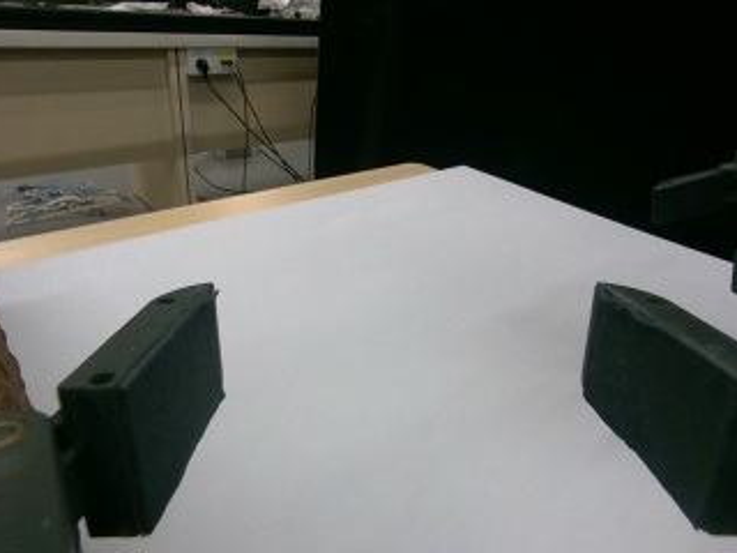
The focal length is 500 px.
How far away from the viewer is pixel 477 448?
282mm

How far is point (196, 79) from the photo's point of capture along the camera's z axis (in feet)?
5.191

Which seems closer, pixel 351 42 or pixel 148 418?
pixel 148 418

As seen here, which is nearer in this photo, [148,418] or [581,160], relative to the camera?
[148,418]

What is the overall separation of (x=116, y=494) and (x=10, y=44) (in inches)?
62.17

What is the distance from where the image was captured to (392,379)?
1.069ft

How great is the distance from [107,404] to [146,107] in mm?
1691

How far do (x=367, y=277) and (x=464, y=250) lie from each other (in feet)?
0.392

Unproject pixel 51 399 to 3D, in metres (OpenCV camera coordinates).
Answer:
(-0.181, 0.070, 0.281)

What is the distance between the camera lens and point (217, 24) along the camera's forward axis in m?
1.287

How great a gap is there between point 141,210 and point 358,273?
1.770 meters

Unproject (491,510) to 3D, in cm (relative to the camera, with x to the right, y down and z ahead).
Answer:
(6.1, 11.6, 24.8)

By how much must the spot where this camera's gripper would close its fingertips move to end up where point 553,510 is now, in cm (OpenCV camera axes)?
(8.5, 11.1, 13.8)

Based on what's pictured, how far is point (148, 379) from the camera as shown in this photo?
71mm

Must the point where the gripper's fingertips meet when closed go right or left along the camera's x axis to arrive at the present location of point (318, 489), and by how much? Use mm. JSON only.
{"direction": "left", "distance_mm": 33}

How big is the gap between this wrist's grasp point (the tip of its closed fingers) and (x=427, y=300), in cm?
30.3

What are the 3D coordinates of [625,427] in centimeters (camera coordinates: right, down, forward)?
(4.6, 2.7, 8.9)

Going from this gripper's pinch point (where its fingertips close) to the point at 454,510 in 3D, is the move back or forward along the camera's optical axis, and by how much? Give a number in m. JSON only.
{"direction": "forward", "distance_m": 0.133}

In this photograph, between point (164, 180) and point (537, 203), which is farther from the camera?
point (164, 180)

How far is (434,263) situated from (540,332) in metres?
0.123

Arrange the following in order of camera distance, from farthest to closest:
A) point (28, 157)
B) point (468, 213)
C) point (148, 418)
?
1. point (28, 157)
2. point (468, 213)
3. point (148, 418)

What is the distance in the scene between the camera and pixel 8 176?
137.8 centimetres

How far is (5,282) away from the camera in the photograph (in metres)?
0.379

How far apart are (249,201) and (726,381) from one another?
0.583 metres

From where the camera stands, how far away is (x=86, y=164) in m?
1.500

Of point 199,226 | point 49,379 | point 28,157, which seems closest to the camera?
point 49,379

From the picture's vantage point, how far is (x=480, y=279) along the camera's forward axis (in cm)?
44.9
